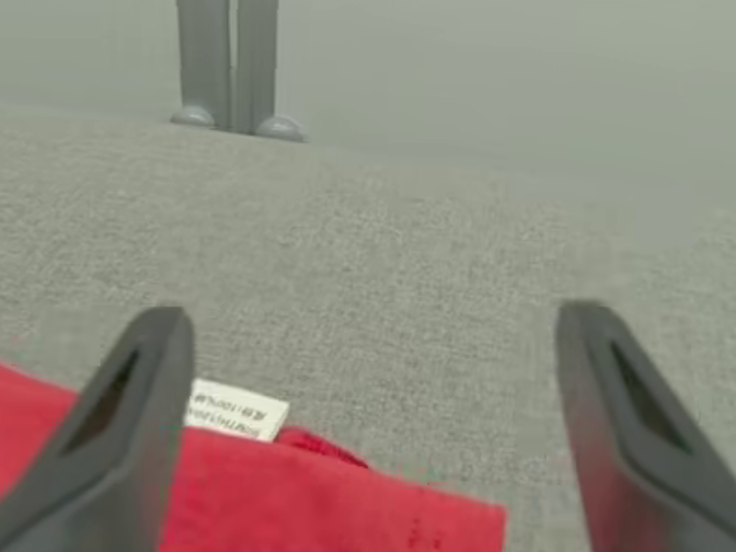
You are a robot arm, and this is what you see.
Which sits in front relative to the camera, point (367, 528) or point (30, 526)? -> point (30, 526)
From this vantage point, how far off is point (324, 160) in cm? -> 39.6
does point (435, 476) sit further than 30 cm away from the lens
Answer yes or no. -> no
How far back from the lens is point (361, 500) in cm? -> 19.2
Estimate the camera's range to point (114, 170). (Unit: cm) -> 36.2
